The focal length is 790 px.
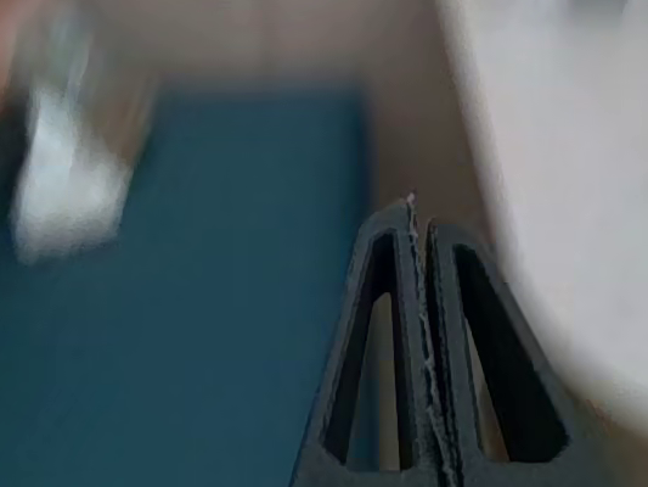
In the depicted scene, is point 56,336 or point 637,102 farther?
point 56,336

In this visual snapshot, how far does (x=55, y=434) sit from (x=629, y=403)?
0.592 metres

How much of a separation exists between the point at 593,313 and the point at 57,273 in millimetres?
754

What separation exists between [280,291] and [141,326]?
171mm

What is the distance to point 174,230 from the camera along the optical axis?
1088mm

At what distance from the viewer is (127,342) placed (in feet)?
2.954

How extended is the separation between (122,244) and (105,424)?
325 millimetres

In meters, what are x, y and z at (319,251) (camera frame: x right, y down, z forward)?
(-0.006, 0.009, 1.039)

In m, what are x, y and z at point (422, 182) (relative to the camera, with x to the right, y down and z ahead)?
(0.211, -0.134, 1.693)

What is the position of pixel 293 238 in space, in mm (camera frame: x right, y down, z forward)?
(-41, -9, 1068)

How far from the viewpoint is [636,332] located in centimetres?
43.7

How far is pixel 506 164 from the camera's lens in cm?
59.5

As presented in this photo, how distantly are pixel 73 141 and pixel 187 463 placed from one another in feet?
1.740

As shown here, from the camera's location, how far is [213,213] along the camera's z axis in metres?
1.120

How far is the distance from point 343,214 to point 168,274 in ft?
0.852

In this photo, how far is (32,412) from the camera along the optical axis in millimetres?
818

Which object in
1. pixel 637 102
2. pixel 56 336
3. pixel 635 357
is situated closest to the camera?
pixel 635 357

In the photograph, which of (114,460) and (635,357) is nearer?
(635,357)

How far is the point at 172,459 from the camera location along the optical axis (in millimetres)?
758

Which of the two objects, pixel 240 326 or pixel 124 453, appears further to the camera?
pixel 240 326

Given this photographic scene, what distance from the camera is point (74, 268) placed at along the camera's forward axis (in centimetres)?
102.6

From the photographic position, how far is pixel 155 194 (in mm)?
1170

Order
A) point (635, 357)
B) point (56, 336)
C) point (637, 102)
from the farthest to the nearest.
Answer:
point (56, 336), point (637, 102), point (635, 357)
